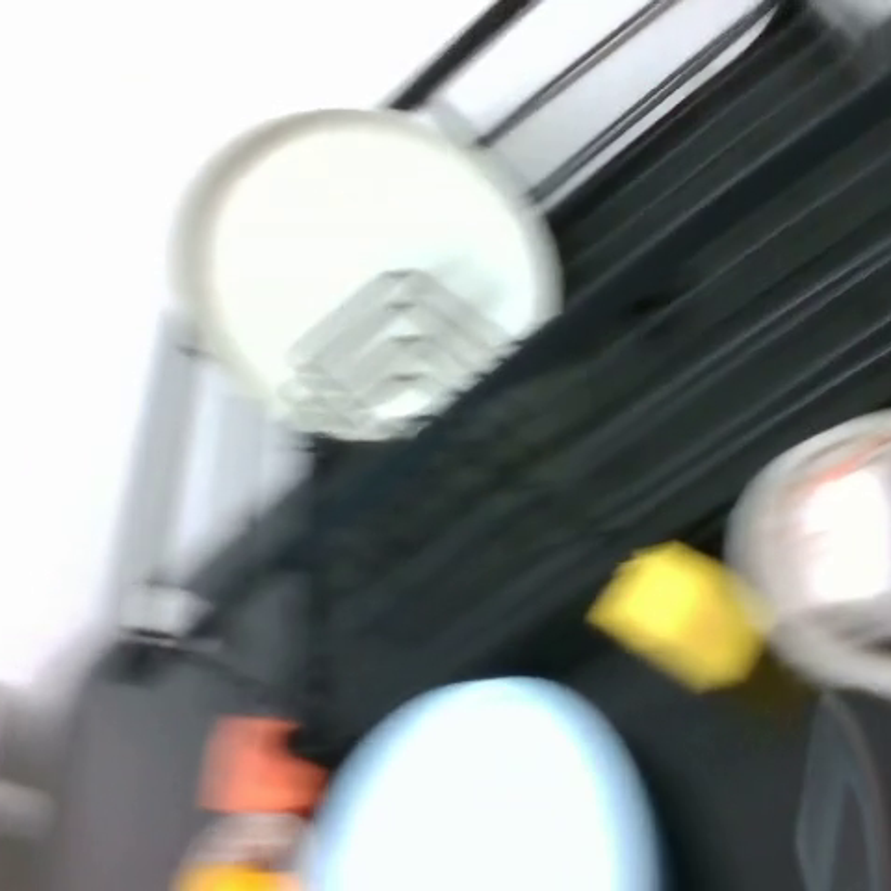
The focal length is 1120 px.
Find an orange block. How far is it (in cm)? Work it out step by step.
Position in the image: (251, 769)
Opposite edges: (261, 719), (261, 810)
Size in pixels = 810 − 719 = 91 px
Physical size ≈ 4.6 cm
Distance from the camera = focal length × physical size ÷ size in pixels = 1120 × 4.6 ÷ 91 = 56.6 cm
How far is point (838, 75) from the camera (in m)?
0.568
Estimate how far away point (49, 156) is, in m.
0.673
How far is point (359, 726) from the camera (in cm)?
56.3
